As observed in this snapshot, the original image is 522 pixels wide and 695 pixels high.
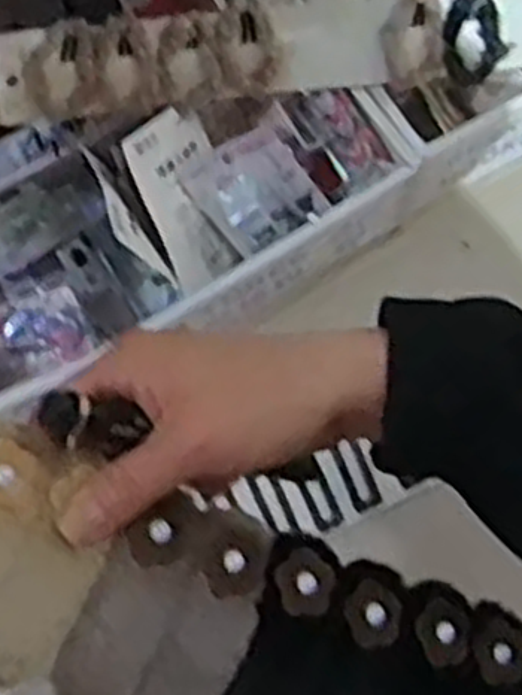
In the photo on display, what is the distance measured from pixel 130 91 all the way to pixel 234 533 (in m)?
0.383

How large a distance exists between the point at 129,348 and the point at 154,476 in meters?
0.050

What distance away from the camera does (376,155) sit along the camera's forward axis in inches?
30.90

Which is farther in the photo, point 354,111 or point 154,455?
point 354,111

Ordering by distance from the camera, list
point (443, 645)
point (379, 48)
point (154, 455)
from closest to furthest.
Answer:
1. point (154, 455)
2. point (443, 645)
3. point (379, 48)

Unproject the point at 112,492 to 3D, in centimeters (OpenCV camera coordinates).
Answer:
(-5.3, 5.1, 40.7)

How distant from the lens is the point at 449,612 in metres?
0.474

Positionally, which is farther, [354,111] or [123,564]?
[354,111]

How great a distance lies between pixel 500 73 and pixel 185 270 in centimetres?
28.0

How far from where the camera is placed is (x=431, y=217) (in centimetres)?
86.9

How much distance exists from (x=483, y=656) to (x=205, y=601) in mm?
126

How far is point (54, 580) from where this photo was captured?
41.0 cm

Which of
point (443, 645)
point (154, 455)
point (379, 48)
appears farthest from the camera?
point (379, 48)

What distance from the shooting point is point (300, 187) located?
0.766 meters

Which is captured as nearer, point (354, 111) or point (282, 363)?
point (282, 363)

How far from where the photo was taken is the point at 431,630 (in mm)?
471

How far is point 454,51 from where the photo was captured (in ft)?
2.446

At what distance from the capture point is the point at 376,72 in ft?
2.512

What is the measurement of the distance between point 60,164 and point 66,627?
1.443 ft

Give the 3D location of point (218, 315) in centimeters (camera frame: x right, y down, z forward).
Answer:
(-3.0, -2.4, 78.5)

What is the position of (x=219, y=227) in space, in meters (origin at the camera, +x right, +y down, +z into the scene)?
(-0.029, -0.087, 0.781)

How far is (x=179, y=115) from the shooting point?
74.8cm

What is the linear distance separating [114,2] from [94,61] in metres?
0.049
